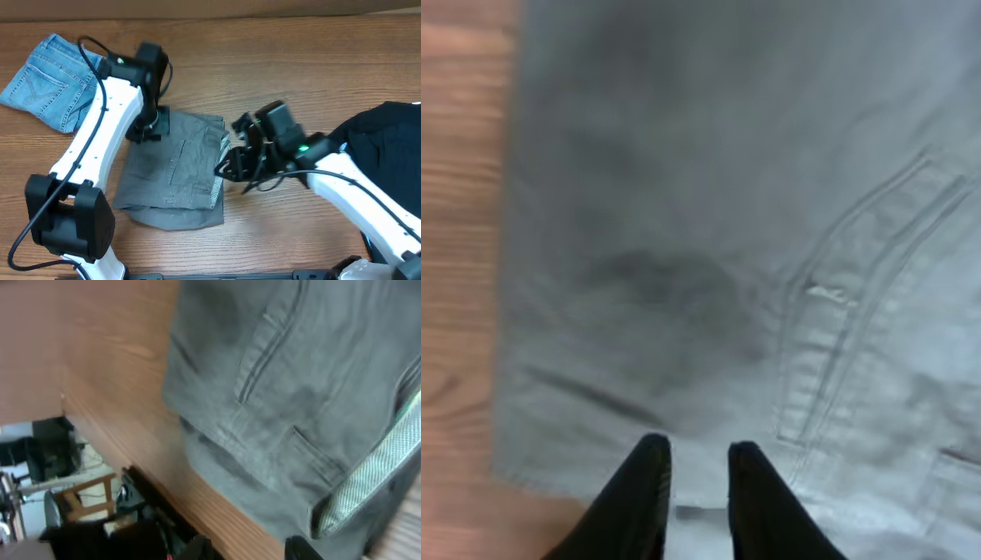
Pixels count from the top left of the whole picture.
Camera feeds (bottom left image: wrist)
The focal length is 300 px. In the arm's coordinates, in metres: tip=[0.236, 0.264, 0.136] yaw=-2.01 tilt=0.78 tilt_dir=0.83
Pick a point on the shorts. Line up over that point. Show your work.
Shorts: at (305, 380)
Where the gripper would land: (389, 464)
Gap right in the image ≈ -0.077 m
Gap up in the image ≈ 0.052 m
Image right, in the arm's axes = (cos(yaw), sin(yaw)) = (cos(-2.01), sin(-2.01)) = (-0.425, -0.905)
Image up, in the arm's axes = (-sin(yaw), cos(yaw)) = (0.905, -0.425)
Move = gap right × image right + gap up × image up = -0.077 × (-0.425, -0.905) + 0.052 × (0.905, -0.425) = (0.080, 0.048) m
New position = tip + move = (0.236, 0.264) + (0.080, 0.048) = (0.316, 0.312) m
Length of the move = √(0.080² + 0.048²) = 0.093 m
Lined up to begin with (within 0.02 m)? 0.093 ≥ 0.02, so no
